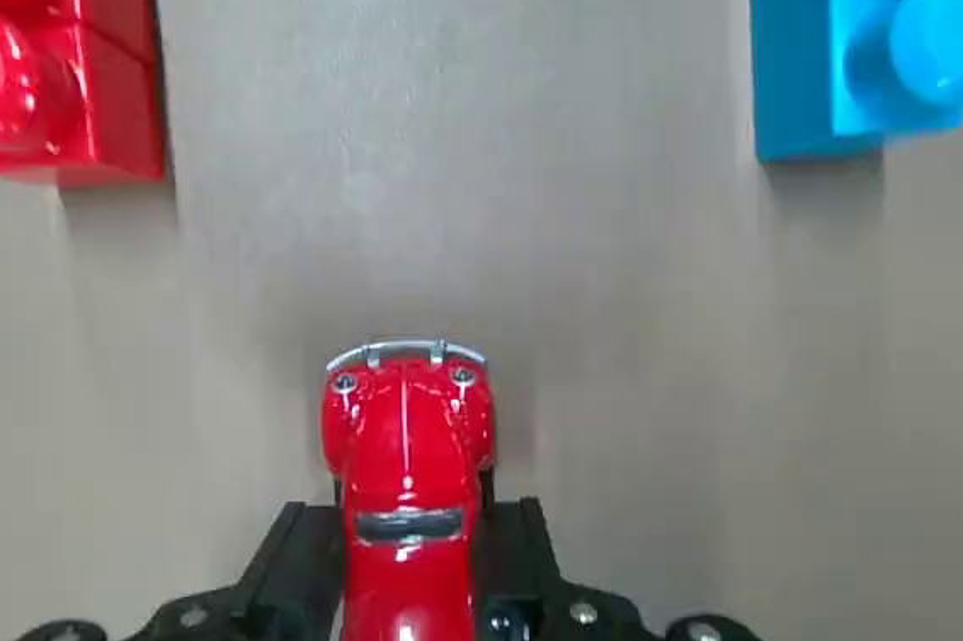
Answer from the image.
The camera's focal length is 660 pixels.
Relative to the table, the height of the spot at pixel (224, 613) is 9.1 cm.
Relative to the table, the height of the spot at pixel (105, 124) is 3.2 cm.
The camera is 18.9 cm above the table.
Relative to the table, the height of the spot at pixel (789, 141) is 1.6 cm.
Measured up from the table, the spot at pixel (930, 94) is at 5.2 cm.
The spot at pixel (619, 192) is 0.0 cm above the table.
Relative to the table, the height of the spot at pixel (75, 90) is 3.9 cm.
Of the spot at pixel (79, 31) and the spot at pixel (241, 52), the spot at pixel (79, 31) is higher.
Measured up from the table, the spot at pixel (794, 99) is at 1.9 cm.
